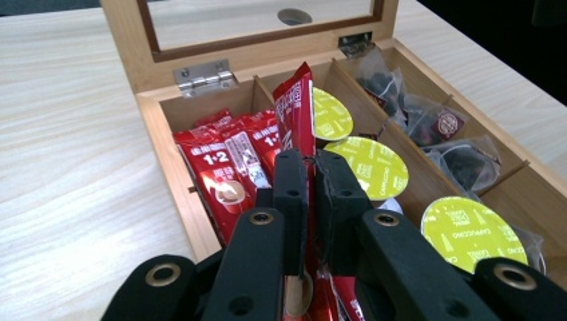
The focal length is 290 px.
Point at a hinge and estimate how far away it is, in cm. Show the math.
Position in the image: (203, 78)
Edges: (178, 85), (231, 72)
Size in the image = √((231 - 178)² + (85 - 72)²) = 55 px
Physical size ≈ 3.8 cm
Distance from the camera = focal length · physical size / size in the image = 290 · 3.8 / 55 = 20.0 cm
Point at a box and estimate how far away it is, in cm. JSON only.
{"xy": [265, 55], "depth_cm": 21.3}
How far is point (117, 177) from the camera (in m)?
0.23
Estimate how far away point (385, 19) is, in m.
0.25
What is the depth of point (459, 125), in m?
0.22
